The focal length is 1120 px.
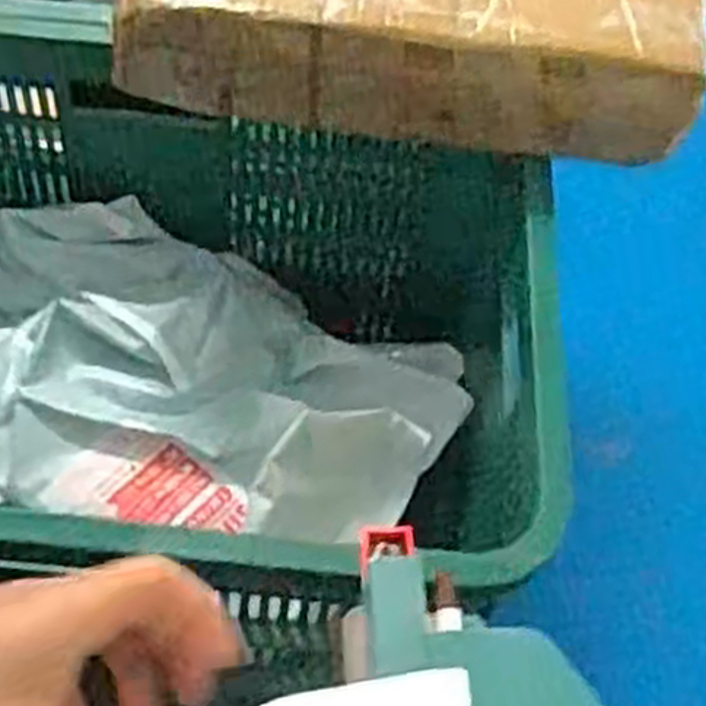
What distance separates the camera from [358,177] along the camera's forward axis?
82.5 centimetres

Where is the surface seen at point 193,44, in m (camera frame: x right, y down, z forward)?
(-0.090, -0.173, 0.637)

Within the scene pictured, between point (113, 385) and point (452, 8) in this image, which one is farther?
point (113, 385)

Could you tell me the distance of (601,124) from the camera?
26.30 inches

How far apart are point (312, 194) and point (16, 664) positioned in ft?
1.81

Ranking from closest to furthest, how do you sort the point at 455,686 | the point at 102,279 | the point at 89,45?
the point at 455,686 < the point at 89,45 < the point at 102,279

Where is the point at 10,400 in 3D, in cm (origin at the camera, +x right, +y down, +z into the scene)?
(-23.1, 3.2, 74.7)

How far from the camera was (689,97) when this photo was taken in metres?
0.65

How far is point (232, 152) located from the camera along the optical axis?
0.81 metres

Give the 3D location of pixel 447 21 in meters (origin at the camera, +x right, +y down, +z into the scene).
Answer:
(0.052, -0.186, 0.643)

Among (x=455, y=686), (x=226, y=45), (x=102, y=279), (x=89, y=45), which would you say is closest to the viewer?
(x=455, y=686)

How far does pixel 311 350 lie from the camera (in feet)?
2.64

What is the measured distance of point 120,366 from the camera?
0.77 metres

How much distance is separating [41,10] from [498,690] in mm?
562

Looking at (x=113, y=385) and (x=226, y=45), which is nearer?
(x=226, y=45)

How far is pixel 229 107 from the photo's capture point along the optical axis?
673mm

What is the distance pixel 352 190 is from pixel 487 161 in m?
0.10

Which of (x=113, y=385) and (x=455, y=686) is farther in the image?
(x=113, y=385)

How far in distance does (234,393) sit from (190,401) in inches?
1.21

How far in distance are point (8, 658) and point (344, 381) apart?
46.4 cm

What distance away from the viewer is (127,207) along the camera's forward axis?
0.82 meters

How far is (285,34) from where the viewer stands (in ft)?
2.08

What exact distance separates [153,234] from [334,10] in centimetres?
26.2
